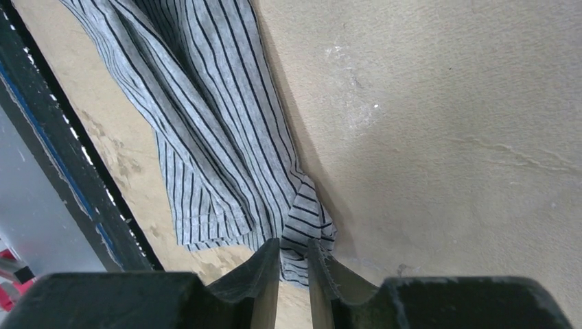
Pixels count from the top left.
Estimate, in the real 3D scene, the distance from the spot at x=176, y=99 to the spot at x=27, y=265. About 722 millimeters
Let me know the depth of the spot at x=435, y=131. About 122 millimeters
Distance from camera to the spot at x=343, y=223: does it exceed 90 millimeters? Yes
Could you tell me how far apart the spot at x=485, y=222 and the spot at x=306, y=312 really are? About 150 millimeters
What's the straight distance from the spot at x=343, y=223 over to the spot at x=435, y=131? About 71 millimeters
